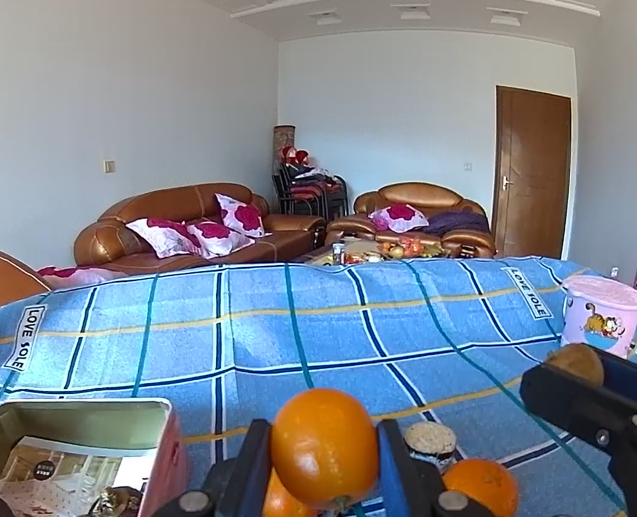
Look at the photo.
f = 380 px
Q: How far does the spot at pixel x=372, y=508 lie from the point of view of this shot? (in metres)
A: 0.173 m
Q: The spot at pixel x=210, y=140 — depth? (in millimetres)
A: 3456 mm
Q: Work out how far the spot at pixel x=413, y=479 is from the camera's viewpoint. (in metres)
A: 0.077 m
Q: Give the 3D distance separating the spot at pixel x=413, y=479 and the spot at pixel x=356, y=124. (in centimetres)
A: 450.9 cm
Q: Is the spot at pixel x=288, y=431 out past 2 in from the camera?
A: yep
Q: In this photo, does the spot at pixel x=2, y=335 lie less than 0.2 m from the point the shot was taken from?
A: nope
